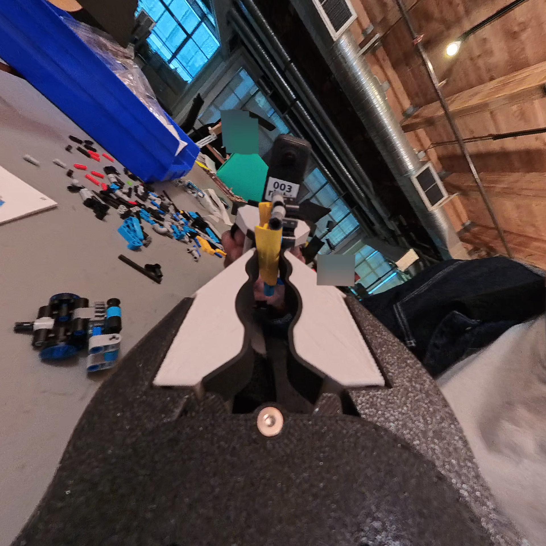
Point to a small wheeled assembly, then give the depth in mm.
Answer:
[74, 331], 133 mm

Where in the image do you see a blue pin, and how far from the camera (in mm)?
[268, 289], 149 mm

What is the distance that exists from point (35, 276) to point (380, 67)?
454.1 cm

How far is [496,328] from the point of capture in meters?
0.289

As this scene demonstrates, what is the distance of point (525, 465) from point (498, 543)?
0.998ft

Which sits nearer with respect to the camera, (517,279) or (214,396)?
(214,396)

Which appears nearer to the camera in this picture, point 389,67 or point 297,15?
point 389,67

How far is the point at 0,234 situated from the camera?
0.159m

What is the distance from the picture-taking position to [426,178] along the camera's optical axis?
3.405 metres

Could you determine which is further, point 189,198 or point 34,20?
point 189,198

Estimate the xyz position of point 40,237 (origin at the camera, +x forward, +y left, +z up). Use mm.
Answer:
(182, 185, 28)

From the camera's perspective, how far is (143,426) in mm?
54

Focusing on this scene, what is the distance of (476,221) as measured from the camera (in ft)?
13.200

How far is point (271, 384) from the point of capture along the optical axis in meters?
0.288

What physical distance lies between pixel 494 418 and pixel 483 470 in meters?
0.053

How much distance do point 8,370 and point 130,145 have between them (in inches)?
15.50

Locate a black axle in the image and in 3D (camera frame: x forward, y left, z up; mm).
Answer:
[138, 267], at (243, 142, 6)

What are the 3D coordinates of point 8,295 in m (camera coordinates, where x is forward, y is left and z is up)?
(0.138, 0.159, -0.014)

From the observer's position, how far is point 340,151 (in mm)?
4923

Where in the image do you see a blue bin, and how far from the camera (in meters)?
(88,74), 0.339 meters

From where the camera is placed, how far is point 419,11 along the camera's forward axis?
2.472m
